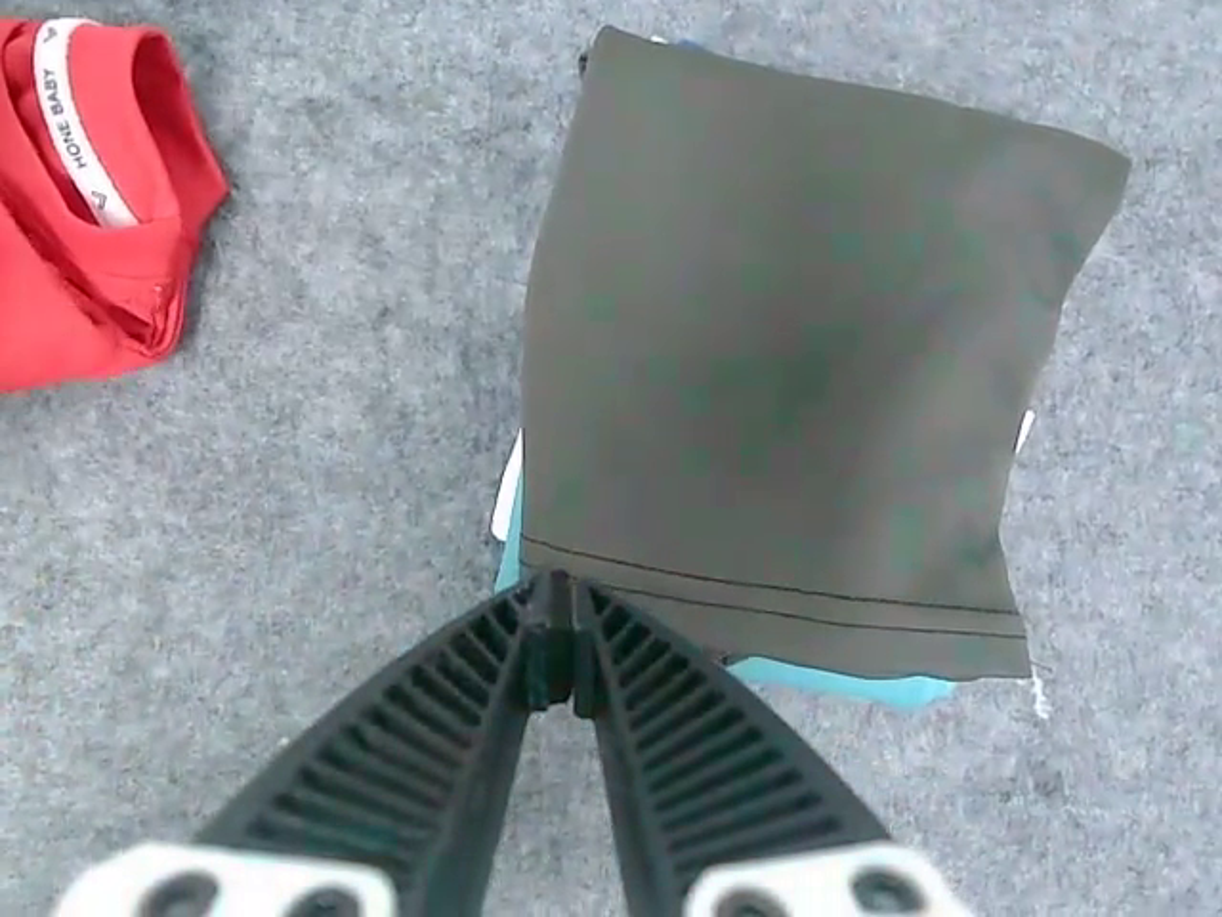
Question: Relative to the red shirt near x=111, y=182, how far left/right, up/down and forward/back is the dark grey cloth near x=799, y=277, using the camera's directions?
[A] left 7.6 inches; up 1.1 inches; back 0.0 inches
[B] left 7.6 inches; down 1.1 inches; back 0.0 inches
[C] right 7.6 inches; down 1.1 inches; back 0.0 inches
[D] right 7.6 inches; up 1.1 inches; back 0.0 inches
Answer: C

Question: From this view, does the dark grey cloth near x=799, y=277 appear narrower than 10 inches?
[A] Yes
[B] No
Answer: A

